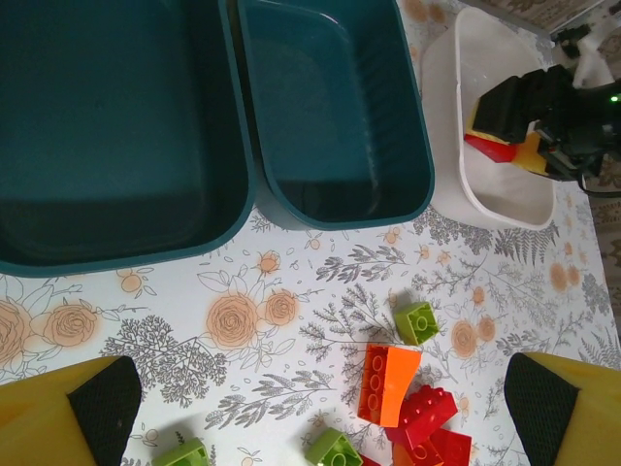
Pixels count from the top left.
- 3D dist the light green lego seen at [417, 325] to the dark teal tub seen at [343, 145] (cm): 19
